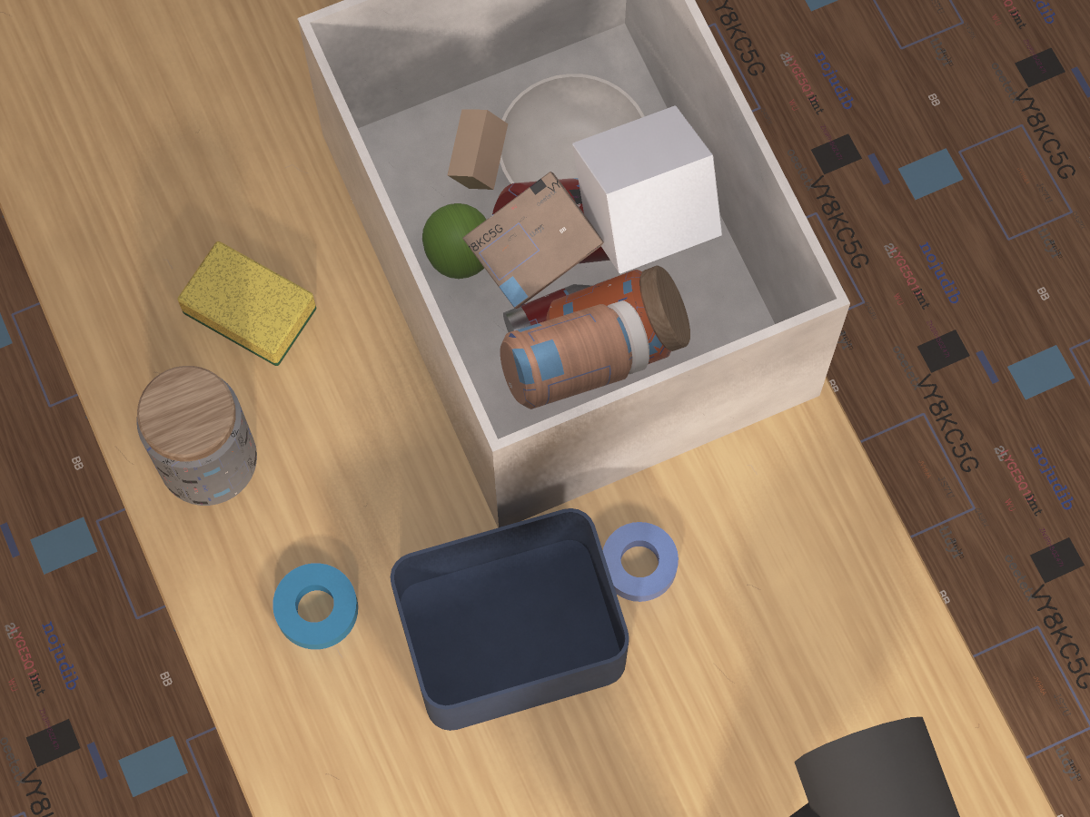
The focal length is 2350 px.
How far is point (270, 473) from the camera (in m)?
1.997
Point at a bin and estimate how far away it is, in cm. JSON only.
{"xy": [510, 618], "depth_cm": 195.3}
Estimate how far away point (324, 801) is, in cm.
190.8
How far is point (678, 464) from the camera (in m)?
1.998
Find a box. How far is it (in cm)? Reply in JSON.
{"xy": [533, 240], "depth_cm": 187.1}
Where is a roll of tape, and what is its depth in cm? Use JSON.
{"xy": [307, 584], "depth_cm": 194.6}
